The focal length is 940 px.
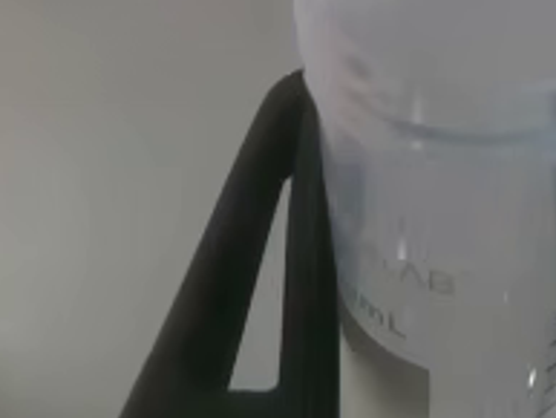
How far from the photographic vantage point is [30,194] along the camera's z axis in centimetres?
32.0

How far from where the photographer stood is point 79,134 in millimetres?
302

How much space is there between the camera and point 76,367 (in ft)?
1.217

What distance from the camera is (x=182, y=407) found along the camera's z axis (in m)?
0.078

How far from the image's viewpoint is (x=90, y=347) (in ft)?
1.191

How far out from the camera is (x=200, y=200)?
311mm

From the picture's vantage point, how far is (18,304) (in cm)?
35.3

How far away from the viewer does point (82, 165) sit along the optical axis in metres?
0.309

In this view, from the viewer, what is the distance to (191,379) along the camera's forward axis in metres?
0.081
